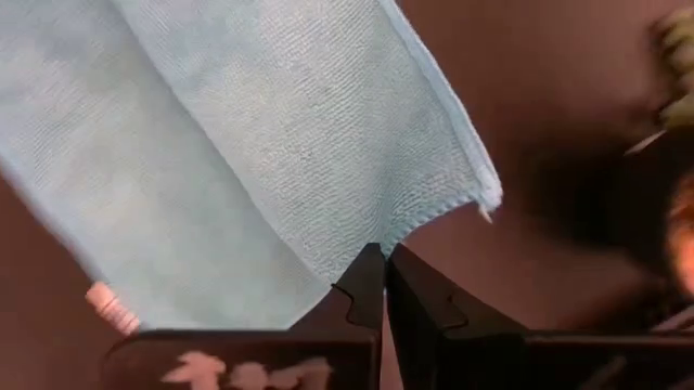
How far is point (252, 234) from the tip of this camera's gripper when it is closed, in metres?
0.094

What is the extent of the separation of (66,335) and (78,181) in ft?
0.253

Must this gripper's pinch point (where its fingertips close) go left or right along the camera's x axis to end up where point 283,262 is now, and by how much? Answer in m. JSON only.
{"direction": "left", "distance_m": 0.045}

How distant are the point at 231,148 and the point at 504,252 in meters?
0.168

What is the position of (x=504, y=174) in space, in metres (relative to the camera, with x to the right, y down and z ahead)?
(0.093, -0.014, 0.210)

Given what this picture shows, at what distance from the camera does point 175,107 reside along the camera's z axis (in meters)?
0.171

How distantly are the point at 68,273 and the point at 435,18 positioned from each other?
231mm

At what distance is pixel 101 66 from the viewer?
0.539ft

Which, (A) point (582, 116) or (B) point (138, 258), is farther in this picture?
(A) point (582, 116)

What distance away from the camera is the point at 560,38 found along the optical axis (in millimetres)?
208

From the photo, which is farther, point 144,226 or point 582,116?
point 582,116

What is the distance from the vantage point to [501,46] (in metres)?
0.201

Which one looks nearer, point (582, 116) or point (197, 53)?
point (197, 53)

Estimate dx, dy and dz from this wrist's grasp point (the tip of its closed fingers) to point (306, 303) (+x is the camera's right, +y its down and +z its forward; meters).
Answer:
(-0.033, 0.037, 0.074)

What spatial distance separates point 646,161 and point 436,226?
0.371ft

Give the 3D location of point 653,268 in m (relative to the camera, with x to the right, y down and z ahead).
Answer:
(0.155, 0.036, 0.178)

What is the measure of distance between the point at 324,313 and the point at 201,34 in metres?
0.151

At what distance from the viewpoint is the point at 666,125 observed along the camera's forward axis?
218mm

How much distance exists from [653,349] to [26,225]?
22.6cm

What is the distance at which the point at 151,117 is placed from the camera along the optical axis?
0.558 feet

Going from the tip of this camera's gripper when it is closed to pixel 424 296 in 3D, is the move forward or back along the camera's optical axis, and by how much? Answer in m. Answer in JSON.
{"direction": "back", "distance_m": 0.039}

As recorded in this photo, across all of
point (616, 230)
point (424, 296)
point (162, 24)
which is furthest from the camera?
point (616, 230)

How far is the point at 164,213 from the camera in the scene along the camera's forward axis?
17.7 cm

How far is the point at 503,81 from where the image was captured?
0.204 metres

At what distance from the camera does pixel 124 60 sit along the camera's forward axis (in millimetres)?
166

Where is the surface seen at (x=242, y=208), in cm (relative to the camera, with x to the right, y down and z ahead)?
(-5.4, 0.6, 17.9)

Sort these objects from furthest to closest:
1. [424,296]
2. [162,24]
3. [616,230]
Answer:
[616,230] → [162,24] → [424,296]
